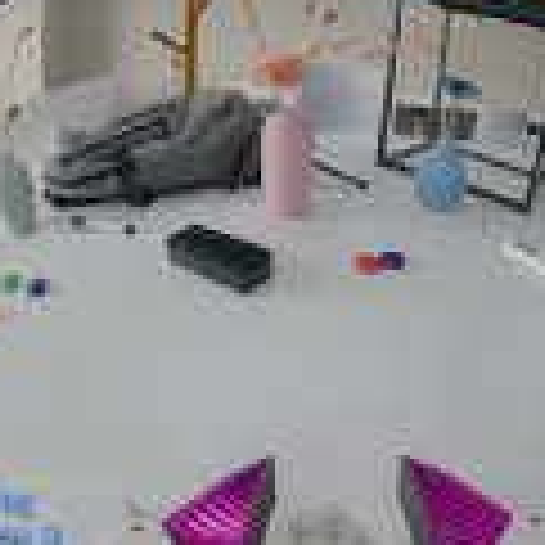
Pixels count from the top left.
how far is it the point at <92, 92> to the point at <407, 69>
Report lengths in m. 2.09 meters
How far are the point at <538, 20> and the point at <33, 110> from each other in m? 1.74 meters
How far away does the point at <33, 110> sit from the point where this was shot in m? 1.31 meters
